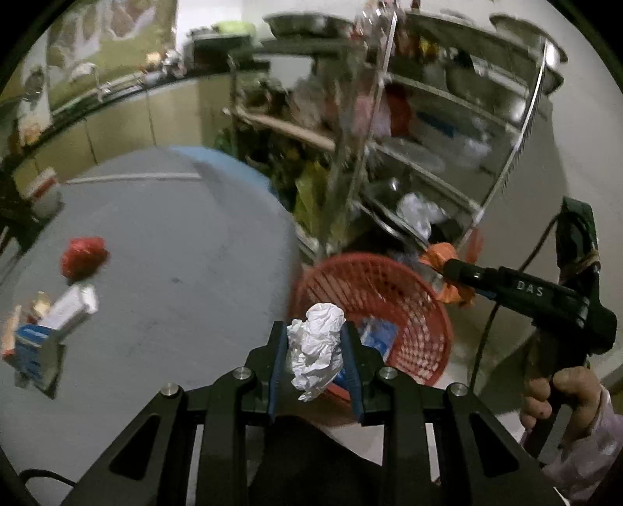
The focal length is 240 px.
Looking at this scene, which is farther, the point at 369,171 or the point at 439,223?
the point at 369,171

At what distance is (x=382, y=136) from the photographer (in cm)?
55.3

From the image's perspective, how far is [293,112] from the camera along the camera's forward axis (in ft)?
2.166

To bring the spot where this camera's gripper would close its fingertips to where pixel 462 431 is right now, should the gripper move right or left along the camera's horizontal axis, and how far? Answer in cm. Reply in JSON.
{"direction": "right", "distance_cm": 4.2}

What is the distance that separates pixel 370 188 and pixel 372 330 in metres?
0.425

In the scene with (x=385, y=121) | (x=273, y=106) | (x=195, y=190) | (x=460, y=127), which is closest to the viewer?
(x=195, y=190)

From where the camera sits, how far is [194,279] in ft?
0.818

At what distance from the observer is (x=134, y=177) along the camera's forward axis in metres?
0.397

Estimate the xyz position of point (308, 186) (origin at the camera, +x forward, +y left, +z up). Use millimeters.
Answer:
(742, 7, 260)

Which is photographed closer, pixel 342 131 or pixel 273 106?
pixel 342 131

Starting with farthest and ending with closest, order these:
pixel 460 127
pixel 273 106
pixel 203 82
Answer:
pixel 203 82 > pixel 273 106 > pixel 460 127

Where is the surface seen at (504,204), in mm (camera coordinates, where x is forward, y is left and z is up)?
(561, -618, 202)

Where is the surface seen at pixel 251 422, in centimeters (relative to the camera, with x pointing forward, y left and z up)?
(6.4, 1.9, -4.9)

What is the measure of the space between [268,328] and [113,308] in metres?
0.191

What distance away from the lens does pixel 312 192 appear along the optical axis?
29.70 inches

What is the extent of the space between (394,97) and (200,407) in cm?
76.6

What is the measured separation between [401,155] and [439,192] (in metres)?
0.406

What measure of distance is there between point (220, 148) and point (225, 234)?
1382 mm

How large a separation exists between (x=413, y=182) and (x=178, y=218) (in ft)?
2.561

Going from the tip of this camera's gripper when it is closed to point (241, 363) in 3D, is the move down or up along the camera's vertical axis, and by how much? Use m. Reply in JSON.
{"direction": "down", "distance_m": 0.052}

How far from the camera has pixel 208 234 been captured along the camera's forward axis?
0.975 feet

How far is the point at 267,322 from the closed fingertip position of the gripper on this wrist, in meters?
0.108

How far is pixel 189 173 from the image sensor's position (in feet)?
1.318

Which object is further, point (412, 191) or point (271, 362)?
point (412, 191)

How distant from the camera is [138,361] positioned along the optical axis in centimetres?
17.8

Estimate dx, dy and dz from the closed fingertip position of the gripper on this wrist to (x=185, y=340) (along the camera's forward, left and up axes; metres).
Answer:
(0.072, 0.120, -0.036)

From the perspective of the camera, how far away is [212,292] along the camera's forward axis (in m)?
0.241
